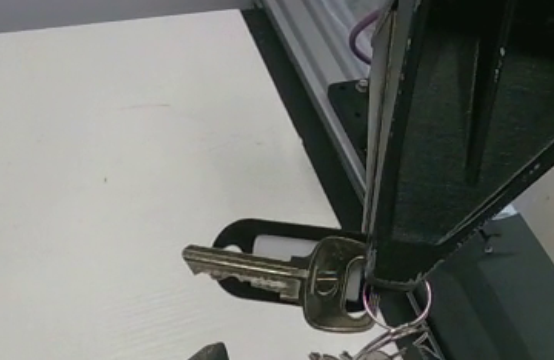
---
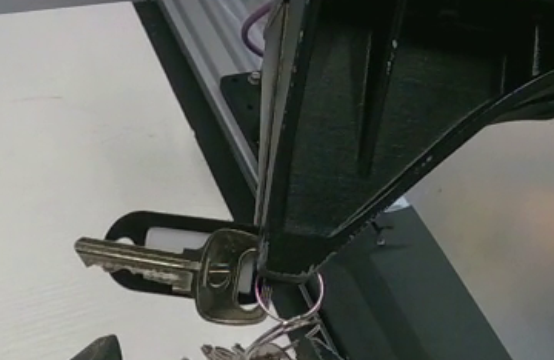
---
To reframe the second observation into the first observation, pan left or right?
Left.
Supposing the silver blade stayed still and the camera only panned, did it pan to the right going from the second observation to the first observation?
No.
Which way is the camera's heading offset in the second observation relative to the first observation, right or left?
Right.
